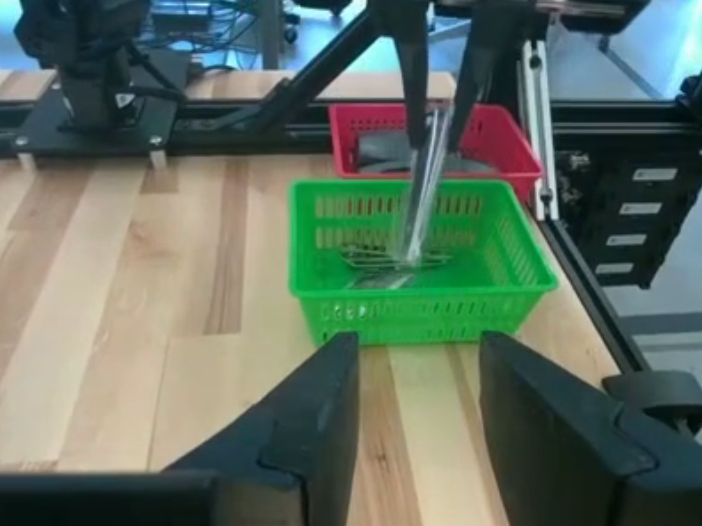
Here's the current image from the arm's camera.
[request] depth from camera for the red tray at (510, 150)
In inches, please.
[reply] Roughly 18.0 in.
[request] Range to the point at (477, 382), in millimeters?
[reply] It's about 340 mm away.
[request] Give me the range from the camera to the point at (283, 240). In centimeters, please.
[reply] Looks like 43.5 cm.
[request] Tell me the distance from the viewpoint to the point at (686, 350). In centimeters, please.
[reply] It's roughly 147.9 cm from the lens.
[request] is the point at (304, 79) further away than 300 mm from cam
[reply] yes
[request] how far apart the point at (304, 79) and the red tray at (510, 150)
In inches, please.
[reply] The distance is about 7.2 in.
